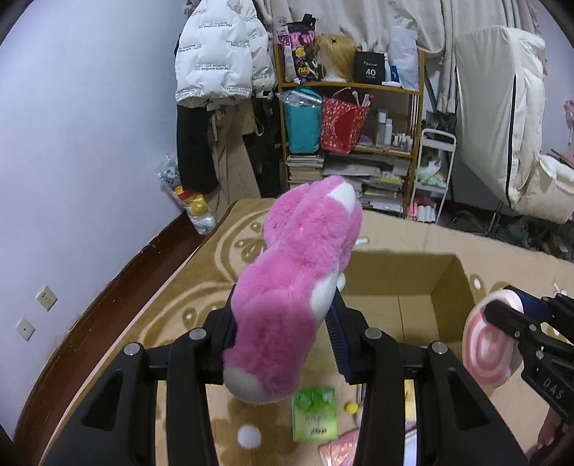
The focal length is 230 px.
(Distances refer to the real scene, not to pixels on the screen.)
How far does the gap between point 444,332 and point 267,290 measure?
34.8 cm

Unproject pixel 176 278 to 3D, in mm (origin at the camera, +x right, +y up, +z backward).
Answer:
(-242, -101, -454)

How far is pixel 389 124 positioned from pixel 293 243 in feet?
3.916

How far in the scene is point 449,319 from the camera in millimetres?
265

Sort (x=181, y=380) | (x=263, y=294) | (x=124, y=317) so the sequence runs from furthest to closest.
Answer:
(x=124, y=317)
(x=263, y=294)
(x=181, y=380)

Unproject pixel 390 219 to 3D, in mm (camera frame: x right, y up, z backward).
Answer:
(274, 37, -563)

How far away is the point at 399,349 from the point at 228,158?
116.2cm

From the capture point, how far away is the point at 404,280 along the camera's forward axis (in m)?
0.328

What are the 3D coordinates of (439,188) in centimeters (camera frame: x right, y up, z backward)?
(76.5, 22.2, -94.2)

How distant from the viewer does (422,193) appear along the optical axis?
1.164m

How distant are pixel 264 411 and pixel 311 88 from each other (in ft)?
3.843

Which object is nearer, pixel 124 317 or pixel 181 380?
pixel 181 380

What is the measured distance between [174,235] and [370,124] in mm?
1263

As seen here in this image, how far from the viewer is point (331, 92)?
35.75 inches

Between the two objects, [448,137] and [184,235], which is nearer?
[448,137]

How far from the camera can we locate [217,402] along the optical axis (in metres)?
0.242

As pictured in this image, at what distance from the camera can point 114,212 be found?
2.799 feet

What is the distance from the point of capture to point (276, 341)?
0.240 feet

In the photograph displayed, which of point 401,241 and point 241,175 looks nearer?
point 401,241

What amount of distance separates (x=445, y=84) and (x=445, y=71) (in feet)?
0.257

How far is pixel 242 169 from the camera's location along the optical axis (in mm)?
1133

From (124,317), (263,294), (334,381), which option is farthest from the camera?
(124,317)

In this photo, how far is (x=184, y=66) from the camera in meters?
0.597
